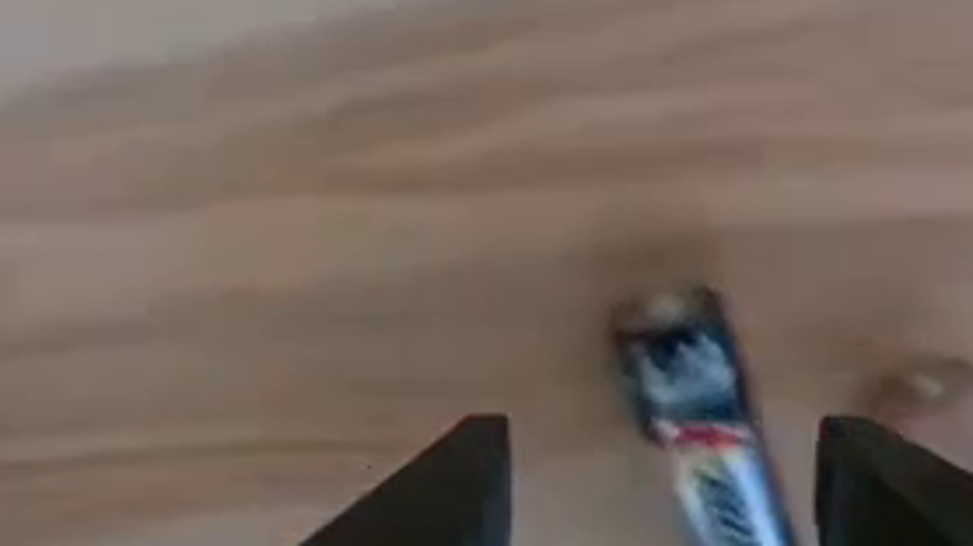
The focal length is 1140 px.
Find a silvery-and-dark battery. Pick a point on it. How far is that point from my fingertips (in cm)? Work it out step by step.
Where the fingertips would meet: at (653, 473), depth ≈ 11.0 cm
Silvery-and-dark battery: at (722, 505), depth ≈ 13.2 cm
Ahead = object depth − fingertip depth = 13.2 − 11.0 = 2.2 cm
Right of the fingertips ≈ 1.0 cm
Down from the fingertips ≈ 0.8 cm
Total distance = √(ahead² + right² + down²) = √(2.2² + 1.0² + 0.8²) = 2.5 cm
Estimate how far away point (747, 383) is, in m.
0.134
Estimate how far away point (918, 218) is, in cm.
13.0
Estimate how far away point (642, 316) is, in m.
0.133
